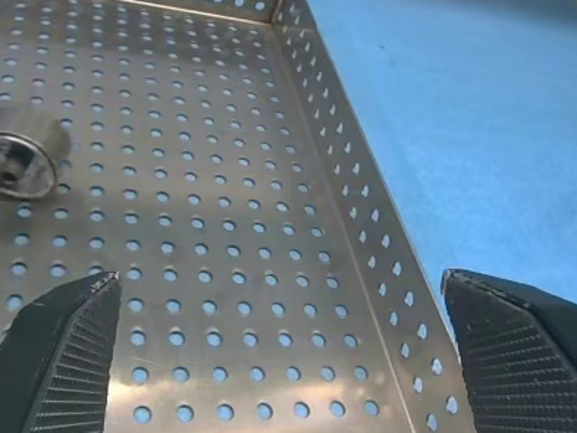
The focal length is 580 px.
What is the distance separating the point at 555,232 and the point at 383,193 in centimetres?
16.6

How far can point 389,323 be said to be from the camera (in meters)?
0.271

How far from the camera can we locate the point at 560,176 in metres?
0.453

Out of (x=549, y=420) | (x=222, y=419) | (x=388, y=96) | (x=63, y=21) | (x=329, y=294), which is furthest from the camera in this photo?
(x=388, y=96)

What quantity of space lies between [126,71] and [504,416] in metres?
0.302

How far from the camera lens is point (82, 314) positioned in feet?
0.260

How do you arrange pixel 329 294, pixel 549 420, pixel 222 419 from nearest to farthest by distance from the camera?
pixel 549 420 < pixel 222 419 < pixel 329 294

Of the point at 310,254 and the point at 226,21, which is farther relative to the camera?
the point at 226,21

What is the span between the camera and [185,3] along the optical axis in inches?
15.89

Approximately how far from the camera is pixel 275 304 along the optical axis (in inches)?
10.36

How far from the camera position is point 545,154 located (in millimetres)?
468

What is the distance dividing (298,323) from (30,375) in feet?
0.655

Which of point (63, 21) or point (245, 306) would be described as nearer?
point (245, 306)

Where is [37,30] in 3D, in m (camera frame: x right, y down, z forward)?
(-0.149, -0.112, 0.332)

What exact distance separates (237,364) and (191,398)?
25 mm

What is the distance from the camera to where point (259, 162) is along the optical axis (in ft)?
1.065

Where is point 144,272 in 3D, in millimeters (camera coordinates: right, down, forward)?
(-62, 24, 245)

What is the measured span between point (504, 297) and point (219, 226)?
20.2 cm

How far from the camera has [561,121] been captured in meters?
0.520

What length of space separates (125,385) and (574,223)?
0.329 m

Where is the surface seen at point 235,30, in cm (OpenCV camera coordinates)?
(-3.8, -13.3, 41.5)

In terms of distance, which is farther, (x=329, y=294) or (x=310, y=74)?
(x=310, y=74)

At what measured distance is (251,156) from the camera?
1.068 feet
